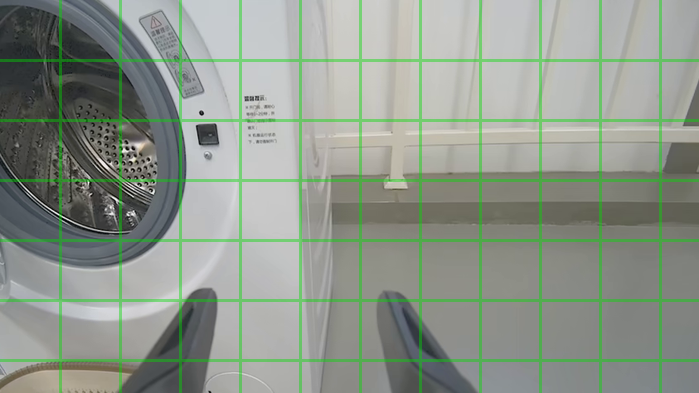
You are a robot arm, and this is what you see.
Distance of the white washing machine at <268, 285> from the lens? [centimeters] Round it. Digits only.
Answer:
46
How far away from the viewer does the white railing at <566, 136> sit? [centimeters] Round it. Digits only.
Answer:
124
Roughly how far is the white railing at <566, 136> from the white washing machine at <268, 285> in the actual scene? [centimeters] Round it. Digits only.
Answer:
107
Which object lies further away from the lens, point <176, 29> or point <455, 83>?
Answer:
point <455, 83>
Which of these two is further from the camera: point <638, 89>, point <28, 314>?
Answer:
point <638, 89>
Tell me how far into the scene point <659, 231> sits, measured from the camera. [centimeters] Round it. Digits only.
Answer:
118
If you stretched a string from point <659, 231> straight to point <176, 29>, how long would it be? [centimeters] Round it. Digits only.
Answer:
128
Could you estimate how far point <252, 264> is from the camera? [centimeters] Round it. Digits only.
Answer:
45
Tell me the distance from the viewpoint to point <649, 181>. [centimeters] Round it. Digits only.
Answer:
132
